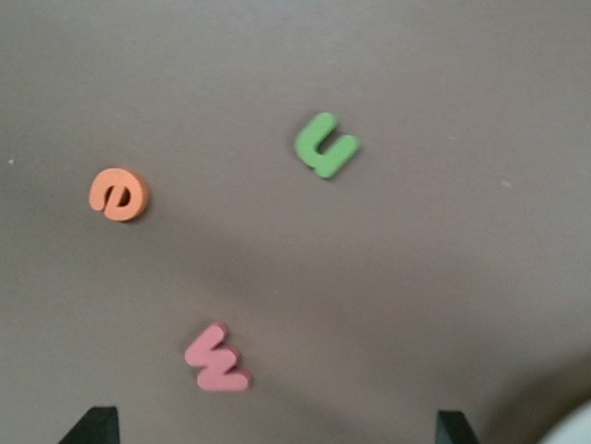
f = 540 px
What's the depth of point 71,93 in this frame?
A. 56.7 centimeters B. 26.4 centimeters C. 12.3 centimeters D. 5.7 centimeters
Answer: B
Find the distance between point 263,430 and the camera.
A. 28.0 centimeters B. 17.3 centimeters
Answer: A
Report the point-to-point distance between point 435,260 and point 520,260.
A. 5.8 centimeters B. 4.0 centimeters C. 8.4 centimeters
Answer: B
